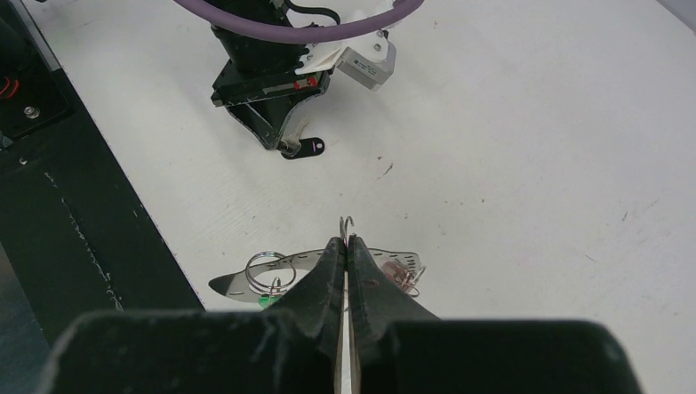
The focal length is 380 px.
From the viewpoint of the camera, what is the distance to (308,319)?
0.237 feet

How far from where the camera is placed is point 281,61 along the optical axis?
307mm

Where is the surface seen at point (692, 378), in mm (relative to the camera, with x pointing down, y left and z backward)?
(177, -336, -370)

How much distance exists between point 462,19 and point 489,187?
0.235m

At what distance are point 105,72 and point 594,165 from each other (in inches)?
22.73

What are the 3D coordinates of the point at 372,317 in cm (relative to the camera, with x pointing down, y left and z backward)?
(2.3, -0.5, -7.3)

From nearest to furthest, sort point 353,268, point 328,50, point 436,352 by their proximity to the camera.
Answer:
point 436,352
point 353,268
point 328,50

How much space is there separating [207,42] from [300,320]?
1.555 feet

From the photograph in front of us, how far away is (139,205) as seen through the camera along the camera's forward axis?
395 mm

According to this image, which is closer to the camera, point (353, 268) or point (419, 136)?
point (353, 268)

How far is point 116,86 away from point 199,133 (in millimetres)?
116

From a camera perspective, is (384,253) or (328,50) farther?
(384,253)

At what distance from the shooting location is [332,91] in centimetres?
45.2

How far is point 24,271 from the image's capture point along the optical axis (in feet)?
1.202

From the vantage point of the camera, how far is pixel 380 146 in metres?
0.432

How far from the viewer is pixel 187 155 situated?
0.415 metres

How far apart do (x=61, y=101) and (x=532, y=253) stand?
53.9 cm

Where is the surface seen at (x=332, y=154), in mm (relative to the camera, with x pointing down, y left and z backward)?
(-47, 18, -425)

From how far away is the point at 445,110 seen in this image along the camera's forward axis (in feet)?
1.485

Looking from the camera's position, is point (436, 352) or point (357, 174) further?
point (357, 174)

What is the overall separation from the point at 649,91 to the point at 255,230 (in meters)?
0.513

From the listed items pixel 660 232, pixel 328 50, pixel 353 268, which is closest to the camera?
pixel 353 268

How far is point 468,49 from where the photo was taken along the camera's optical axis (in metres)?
0.484
